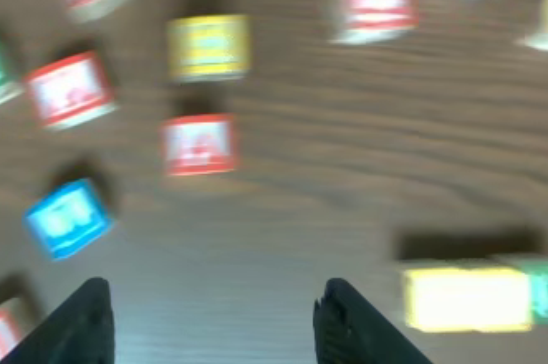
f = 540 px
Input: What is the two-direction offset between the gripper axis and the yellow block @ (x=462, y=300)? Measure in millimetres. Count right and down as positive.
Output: (132, 136)
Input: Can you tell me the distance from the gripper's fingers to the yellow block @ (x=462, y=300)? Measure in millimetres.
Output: 236
